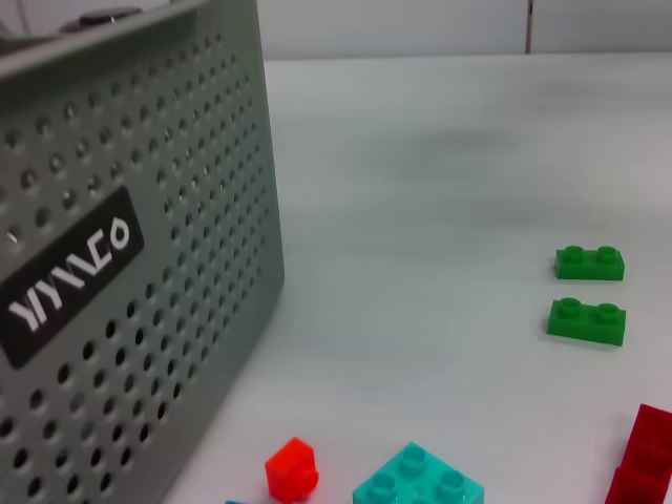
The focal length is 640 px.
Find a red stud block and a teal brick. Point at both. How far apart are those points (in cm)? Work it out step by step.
Red stud block: at (291, 468), depth ≈ 22.0 cm
Teal brick: at (418, 485), depth ≈ 21.6 cm
Offset in the image plane ≈ 4.3 cm
Depth offset = 22.0 − 21.6 = 0.4 cm
Distance = √(offset in the image plane² + depth offset²) = √(4.3² + 0.4²) = 4.3 cm
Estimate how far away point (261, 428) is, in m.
0.259
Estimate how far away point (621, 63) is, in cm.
68.6
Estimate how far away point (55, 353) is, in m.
0.164
